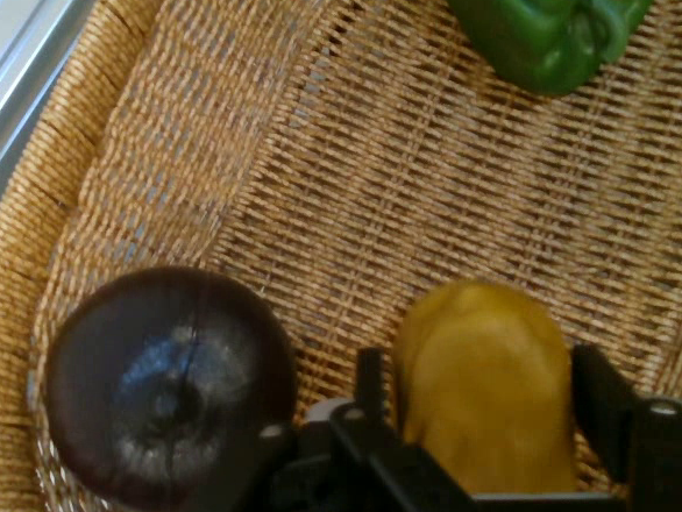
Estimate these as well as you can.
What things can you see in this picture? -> There is a dark round fruit or vegetable, a yellow item between the gripper's fingers, part of a green pepper, a woven basket and a black gripper.
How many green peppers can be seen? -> There is one green pepper, partly in view.
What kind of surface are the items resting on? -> They are resting in a woven wicker basket.
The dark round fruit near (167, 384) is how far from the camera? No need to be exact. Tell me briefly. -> Around 21 cm.
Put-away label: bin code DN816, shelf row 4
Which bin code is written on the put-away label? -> The bin code is DN816.
